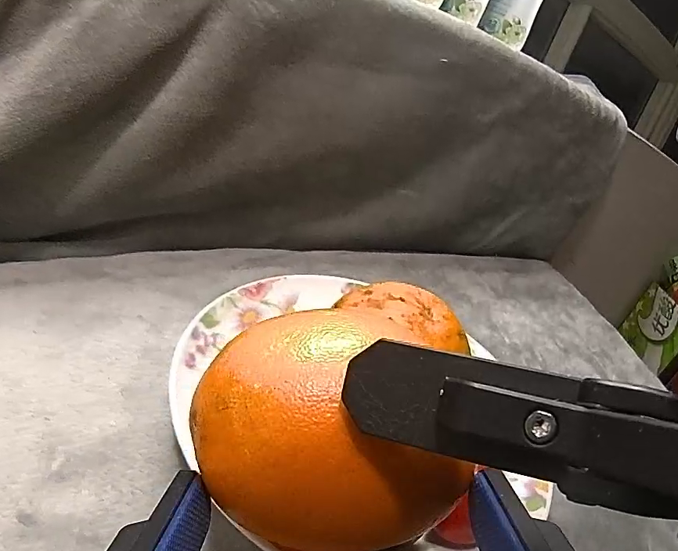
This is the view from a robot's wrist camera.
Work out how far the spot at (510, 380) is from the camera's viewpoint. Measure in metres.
0.078 meters from the camera.
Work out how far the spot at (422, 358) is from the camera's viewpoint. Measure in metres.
0.087 meters from the camera.
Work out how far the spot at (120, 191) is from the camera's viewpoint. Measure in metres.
0.255 meters from the camera.
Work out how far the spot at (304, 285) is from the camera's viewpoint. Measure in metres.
0.260 meters from the camera.
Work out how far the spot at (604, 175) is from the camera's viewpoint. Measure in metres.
0.451 meters from the camera.
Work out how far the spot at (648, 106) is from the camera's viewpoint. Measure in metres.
1.596 meters from the camera.
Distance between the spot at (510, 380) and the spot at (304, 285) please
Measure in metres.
I get 0.189 meters.
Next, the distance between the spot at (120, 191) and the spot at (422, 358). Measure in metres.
I'd say 0.229 meters.
